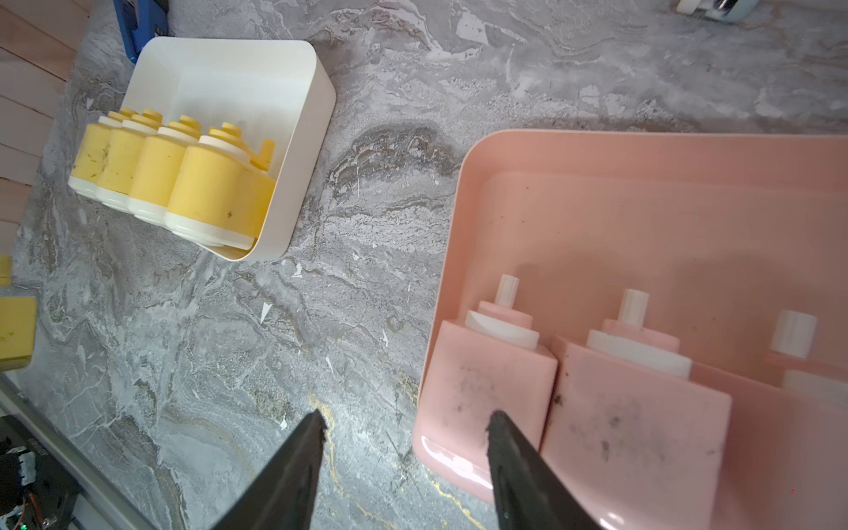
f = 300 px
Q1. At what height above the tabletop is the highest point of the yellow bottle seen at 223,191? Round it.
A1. Its top is 0.09 metres up.

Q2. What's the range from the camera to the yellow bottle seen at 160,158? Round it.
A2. Depth: 0.23 metres.

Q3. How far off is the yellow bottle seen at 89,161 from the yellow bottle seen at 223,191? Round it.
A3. 0.16 metres or so.

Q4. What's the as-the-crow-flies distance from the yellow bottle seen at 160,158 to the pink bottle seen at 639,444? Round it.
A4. About 0.33 metres.

